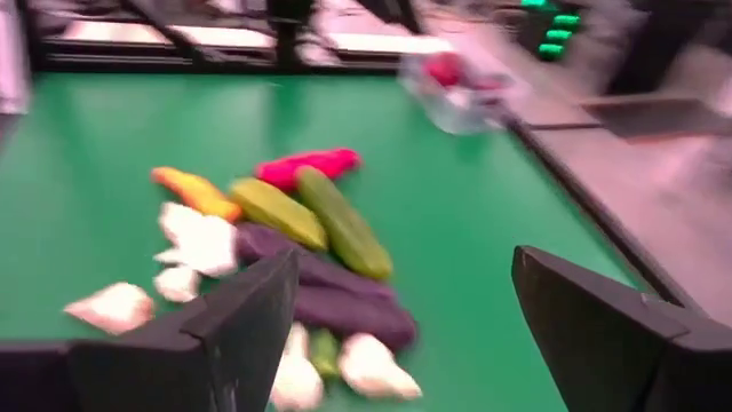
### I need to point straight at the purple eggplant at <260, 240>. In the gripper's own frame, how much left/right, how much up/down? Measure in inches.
Left by 4.5 inches, down by 4.0 inches.

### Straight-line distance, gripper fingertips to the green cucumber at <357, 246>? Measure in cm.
About 27.0 centimeters.

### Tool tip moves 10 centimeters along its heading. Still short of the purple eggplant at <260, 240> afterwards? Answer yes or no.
Yes.

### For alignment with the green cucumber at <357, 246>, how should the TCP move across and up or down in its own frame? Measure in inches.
Left by 0.8 inches, down by 4.5 inches.

